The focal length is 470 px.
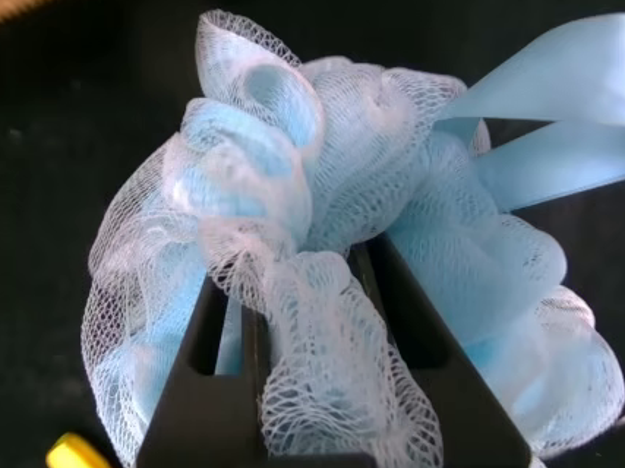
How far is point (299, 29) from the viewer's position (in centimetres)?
17.0

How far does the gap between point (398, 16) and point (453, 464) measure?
0.522 ft

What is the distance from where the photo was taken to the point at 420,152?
0.122 metres

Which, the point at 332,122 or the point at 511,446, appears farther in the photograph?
the point at 332,122

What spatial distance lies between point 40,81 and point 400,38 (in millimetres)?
128

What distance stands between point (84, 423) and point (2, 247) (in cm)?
7.4

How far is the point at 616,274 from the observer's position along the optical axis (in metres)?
0.233

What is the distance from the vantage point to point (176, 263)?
0.111 meters

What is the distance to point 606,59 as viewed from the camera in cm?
9.4

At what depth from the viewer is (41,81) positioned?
0.148m

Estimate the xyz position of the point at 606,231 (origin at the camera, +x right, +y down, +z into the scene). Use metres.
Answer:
(0.130, -0.001, 0.225)

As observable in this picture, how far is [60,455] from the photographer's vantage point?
0.162 meters

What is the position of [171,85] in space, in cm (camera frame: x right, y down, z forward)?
(-4.9, -5.1, 16.0)

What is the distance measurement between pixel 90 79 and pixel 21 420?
12.9 centimetres

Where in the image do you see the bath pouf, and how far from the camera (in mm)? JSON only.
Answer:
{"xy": [237, 155], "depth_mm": 105}

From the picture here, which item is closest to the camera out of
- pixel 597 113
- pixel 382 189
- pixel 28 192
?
pixel 597 113

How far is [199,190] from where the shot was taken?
0.106 meters

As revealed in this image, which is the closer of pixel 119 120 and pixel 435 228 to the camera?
pixel 435 228
